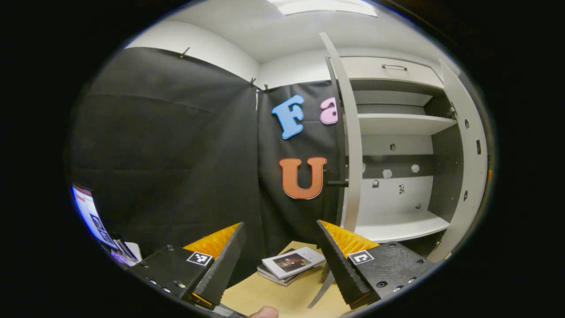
Input: Please estimate how far the cabinet @ (x=398, y=150) lies from the point at (x=319, y=129). Measure in centimeters.
Output: 52.1 cm.
Input: Estimate how far the point at (x=191, y=89) lies from the point at (x=391, y=113) in the physical scene. Measure in centimeters.
Output: 99.7 cm.
Input: If you measured straight from the point at (x=276, y=135) to the point at (x=316, y=143) with a ruler, what would you get? Measure in centimeters.
Output: 29.9 cm.
Input: Estimate how far from the lens the cabinet @ (x=398, y=150) is. Measure in centimeters.
Output: 48.8 cm.
Input: If you measured straight from the point at (x=210, y=202) to the point at (x=222, y=172) with a ruler, what would you get? Measure in centimeters.
Output: 19.8 cm.
